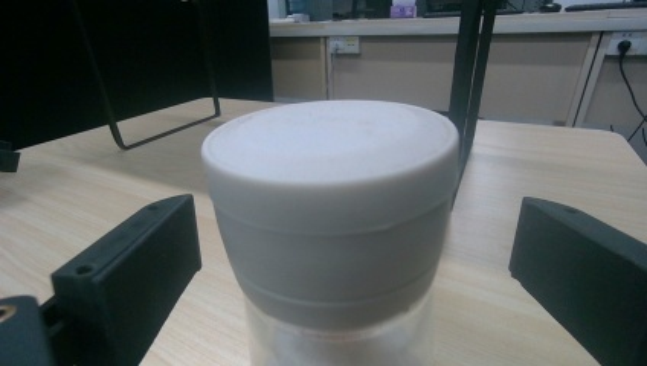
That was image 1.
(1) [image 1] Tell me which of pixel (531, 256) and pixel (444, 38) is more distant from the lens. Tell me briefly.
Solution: Pixel (444, 38), by depth.
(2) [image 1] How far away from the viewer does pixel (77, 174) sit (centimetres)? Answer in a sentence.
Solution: The camera is 42.1 cm from pixel (77, 174).
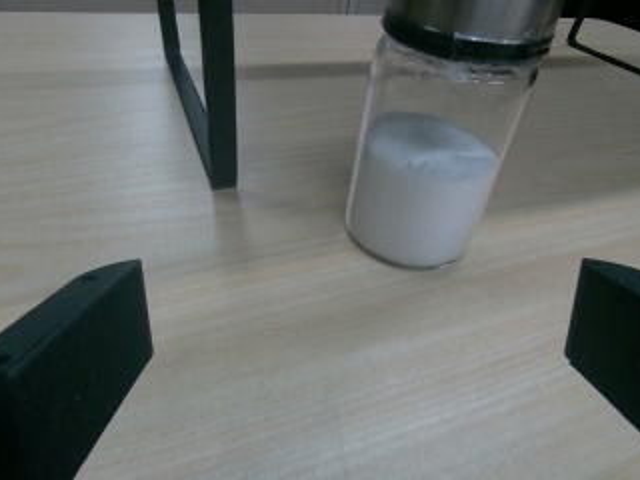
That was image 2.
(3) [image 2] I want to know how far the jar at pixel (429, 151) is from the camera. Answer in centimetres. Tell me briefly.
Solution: Around 15.7 cm.
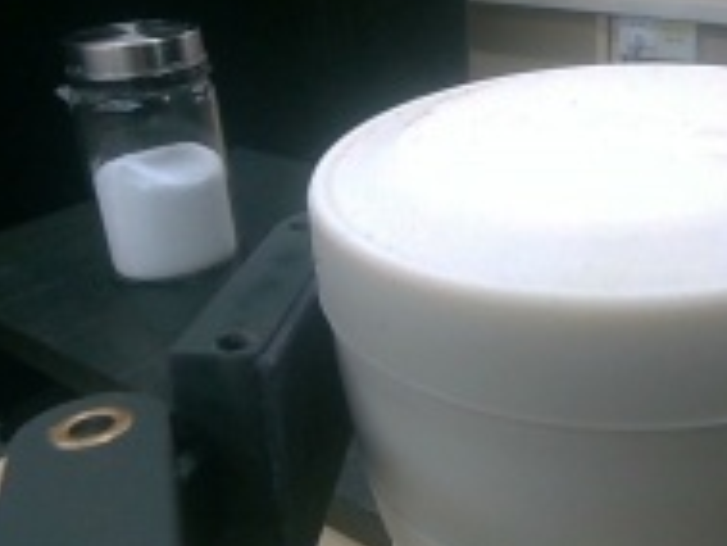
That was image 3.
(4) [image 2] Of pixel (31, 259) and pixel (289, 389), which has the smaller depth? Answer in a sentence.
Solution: Pretty sure it's pixel (289, 389).
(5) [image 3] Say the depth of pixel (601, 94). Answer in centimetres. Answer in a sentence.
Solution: It's about 8.8 cm away.
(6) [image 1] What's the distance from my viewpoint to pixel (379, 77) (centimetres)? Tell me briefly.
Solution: Somewhere near 176.5 cm.
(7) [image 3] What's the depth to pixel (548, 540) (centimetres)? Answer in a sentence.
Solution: The camera is 6.8 cm from pixel (548, 540).
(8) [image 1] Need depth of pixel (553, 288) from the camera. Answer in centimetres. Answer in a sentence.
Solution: That's 8.2 cm.
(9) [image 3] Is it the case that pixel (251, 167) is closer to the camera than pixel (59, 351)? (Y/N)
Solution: N.
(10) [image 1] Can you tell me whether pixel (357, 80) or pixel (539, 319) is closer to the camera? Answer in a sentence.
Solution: Pixel (539, 319) is closer to the camera.
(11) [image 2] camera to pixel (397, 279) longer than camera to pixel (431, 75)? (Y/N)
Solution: Y.
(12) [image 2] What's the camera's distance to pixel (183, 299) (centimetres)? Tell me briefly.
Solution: Approximately 16.3 cm.
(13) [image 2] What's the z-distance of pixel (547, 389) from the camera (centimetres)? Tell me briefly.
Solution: Looks like 14.7 cm.
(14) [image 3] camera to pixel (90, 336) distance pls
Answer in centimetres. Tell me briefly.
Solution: 33.2 cm, roughly.
